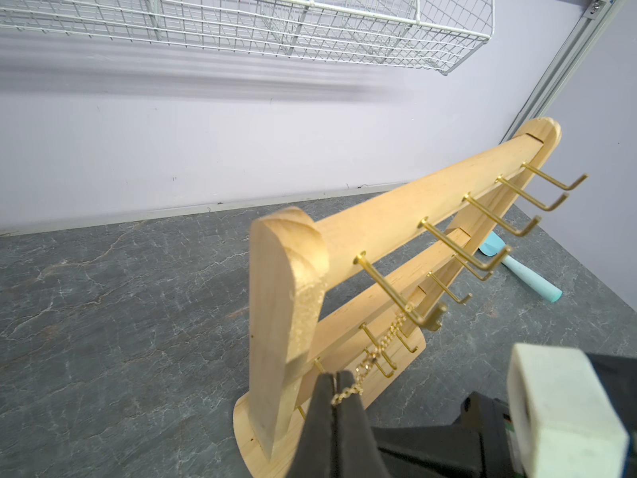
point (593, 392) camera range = 3 inches.
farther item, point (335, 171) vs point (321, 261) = Point (335, 171).
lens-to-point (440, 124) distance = 23 inches.
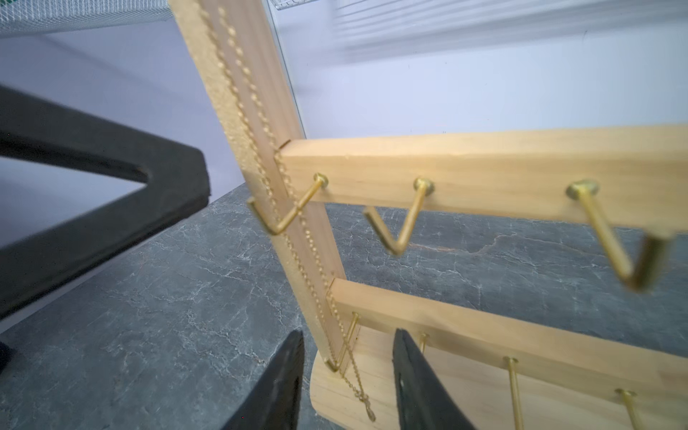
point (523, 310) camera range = 8 inches.
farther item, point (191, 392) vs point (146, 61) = Point (146, 61).
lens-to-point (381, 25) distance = 16 inches.
